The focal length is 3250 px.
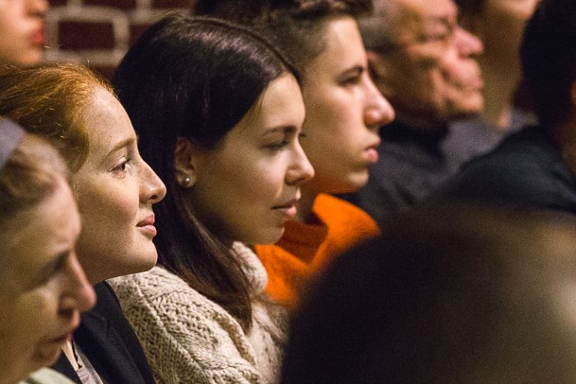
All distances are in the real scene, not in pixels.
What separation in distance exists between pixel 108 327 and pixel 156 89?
616 millimetres

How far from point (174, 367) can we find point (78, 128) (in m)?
0.53

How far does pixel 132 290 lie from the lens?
4603mm

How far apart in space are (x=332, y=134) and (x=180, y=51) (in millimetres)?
857

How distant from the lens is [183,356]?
4.46 meters

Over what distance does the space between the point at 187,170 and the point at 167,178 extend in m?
0.05

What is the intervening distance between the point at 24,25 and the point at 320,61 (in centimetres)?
162

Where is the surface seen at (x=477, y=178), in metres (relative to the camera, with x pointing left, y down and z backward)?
(-0.36, -0.03, -6.17)

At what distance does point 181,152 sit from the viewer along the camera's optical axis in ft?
15.9

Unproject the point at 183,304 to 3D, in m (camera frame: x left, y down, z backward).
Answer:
(0.15, 0.16, -4.55)

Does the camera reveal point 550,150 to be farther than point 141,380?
Yes

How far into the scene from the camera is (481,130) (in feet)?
25.8

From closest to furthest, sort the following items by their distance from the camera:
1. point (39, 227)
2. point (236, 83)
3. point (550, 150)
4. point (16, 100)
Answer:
1. point (39, 227)
2. point (16, 100)
3. point (236, 83)
4. point (550, 150)

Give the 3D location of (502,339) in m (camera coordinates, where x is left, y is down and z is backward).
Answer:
(-0.13, 0.09, -1.95)

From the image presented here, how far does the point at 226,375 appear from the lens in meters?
4.44

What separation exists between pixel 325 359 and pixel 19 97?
6.90 ft

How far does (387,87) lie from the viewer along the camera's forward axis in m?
7.19

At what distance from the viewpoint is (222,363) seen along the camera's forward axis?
446 centimetres

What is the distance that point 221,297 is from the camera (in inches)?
185

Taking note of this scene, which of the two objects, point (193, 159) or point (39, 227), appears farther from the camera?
point (193, 159)

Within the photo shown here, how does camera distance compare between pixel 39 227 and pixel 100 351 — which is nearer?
pixel 39 227

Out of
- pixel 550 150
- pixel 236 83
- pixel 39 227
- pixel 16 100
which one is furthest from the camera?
pixel 550 150

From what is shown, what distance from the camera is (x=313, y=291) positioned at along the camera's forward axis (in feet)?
6.85
